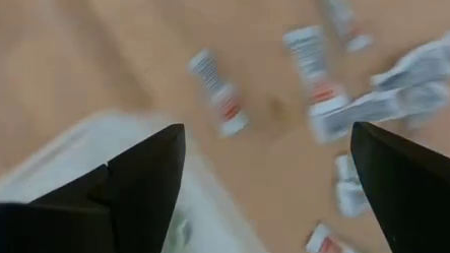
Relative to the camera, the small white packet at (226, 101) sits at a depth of 25 centimetres.
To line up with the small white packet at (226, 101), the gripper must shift left.
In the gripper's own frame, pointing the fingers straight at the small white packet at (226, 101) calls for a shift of 2 centimetres to the left and 5 centimetres down.
